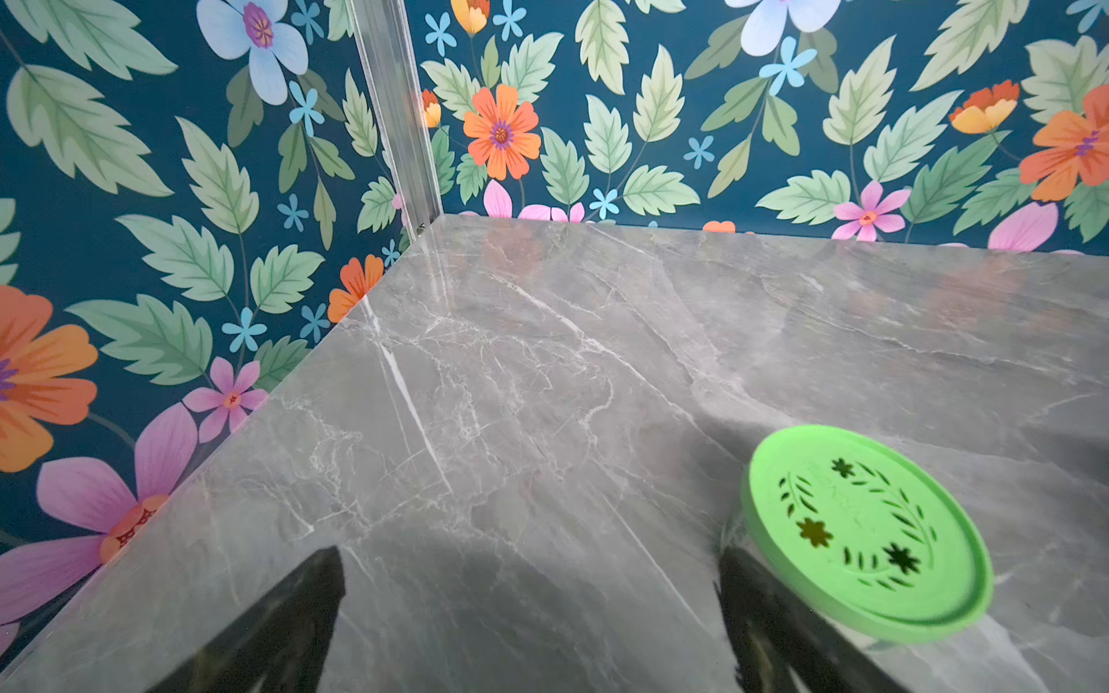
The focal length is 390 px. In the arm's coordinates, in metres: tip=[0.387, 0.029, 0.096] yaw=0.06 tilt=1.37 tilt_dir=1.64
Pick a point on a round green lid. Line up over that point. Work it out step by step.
Round green lid: at (864, 535)
Going straight down, the gripper lands at: (548, 675)
Offset right in the picture ≈ 0.106 m
Offset up in the picture ≈ 0.021 m
Picture right, in the arm's axes = (cos(yaw), sin(yaw)) = (cos(0.06), sin(0.06)) = (0.998, 0.060)
Picture up, in the arm's axes = (-sin(yaw), cos(yaw)) = (-0.060, 0.998)
Move = offset right * picture right + offset up * picture up = 0.106 * (0.998, 0.060) + 0.021 * (-0.060, 0.998) = (0.105, 0.027) m
Target = tip + move = (0.387, 0.029) + (0.105, 0.027) = (0.492, 0.056) m
Distance to move = sqrt(0.105^2 + 0.027^2) = 0.108 m
Lined up before the move (within 0.02 m)? 0.108 >= 0.02, so no
